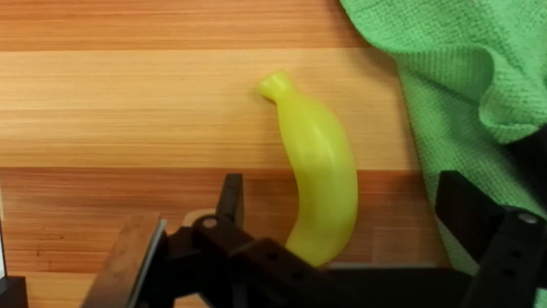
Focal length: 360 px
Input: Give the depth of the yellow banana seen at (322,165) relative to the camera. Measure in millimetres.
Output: 160
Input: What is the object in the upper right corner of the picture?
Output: It is a green cloth.
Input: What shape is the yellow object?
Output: It is long and curved, with a narrow stem at one end.
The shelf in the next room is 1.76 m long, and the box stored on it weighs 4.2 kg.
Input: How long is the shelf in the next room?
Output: The shelf in the next room is 1.76 m long.
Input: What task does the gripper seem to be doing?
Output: Reaching to pick up a banana
